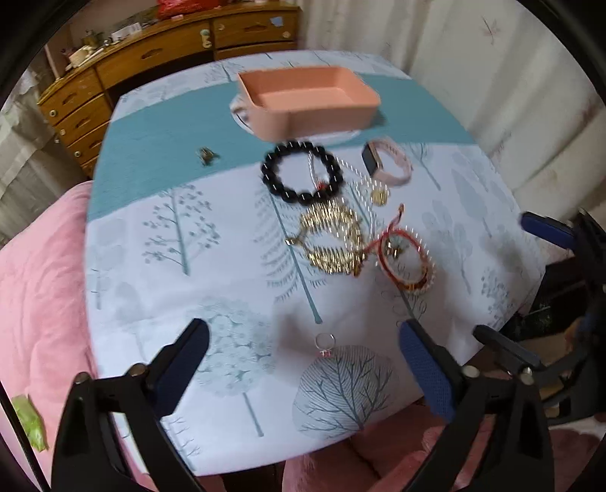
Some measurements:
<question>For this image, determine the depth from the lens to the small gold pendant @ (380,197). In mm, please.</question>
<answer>Estimated at 241 mm.</answer>
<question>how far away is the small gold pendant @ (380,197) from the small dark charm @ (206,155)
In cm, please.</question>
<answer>roughly 20.1 cm</answer>
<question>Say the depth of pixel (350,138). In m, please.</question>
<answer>Looks like 0.275 m.</answer>
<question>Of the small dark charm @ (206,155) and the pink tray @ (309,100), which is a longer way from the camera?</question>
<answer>The pink tray is further.</answer>
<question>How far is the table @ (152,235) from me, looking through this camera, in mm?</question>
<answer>Roughly 206 mm.</answer>
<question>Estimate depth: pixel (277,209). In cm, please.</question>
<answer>Close to 22.7 cm.</answer>
